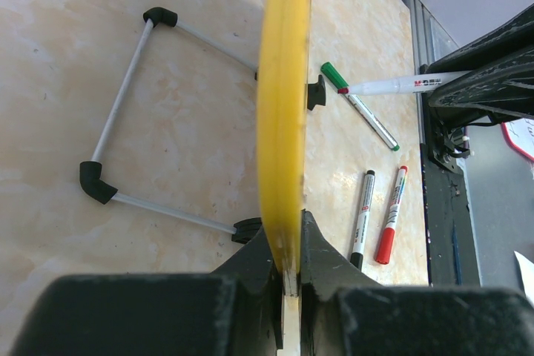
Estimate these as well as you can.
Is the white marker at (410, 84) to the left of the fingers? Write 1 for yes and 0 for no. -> 0
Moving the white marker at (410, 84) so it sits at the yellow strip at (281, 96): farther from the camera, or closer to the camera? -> closer
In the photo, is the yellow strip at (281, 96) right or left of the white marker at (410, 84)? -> left
